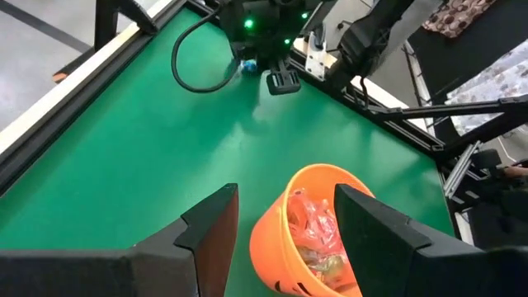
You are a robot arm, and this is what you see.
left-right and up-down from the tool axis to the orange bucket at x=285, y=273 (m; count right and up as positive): 0.01, -0.16
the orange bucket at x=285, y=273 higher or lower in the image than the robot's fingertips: lower
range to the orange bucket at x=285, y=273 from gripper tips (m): 0.20
